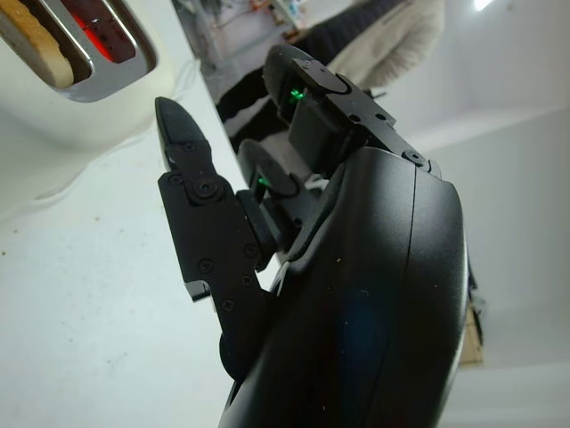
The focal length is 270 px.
[request] How long would a straight line from the point at x=111, y=191 to the toast at x=32, y=36 be?
[reply] ~20.6 cm.
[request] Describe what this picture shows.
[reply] A black robotic gripper with open fingers is seen above a white surface, with a slice of bread in a toaster at the upper left and a cluttered, blurry background.
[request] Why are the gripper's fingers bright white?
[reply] The gripper's fingers are actually black, not bright white.
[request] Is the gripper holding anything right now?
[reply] No, its black fingers are open and nothing is held between them.
[request] Depth estimate for the point at x=128, y=23, please.
[reply] ~15.4 cm.
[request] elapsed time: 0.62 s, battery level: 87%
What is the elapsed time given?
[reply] 0.62 s
[request] How far from the camera would you say the point at x=404, y=204 is?
[reply] ~6.7 cm.
[request] For this image, determine the depth of the toast at x=32, y=36.
[reply] ~10.7 cm.
